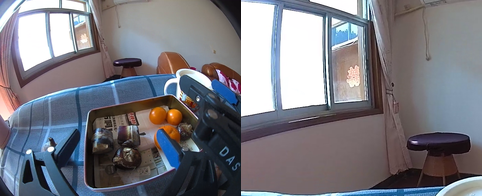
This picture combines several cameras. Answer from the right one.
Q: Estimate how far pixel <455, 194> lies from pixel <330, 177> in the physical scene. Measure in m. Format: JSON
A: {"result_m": 1.650}
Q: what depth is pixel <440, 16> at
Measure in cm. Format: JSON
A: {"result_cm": 226.5}
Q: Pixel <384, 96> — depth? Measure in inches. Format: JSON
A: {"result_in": 93.2}
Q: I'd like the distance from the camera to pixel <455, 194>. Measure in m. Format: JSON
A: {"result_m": 0.175}
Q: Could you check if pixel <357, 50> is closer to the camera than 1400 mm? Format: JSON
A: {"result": false}
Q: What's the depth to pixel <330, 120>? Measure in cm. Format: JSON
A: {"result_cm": 178.1}
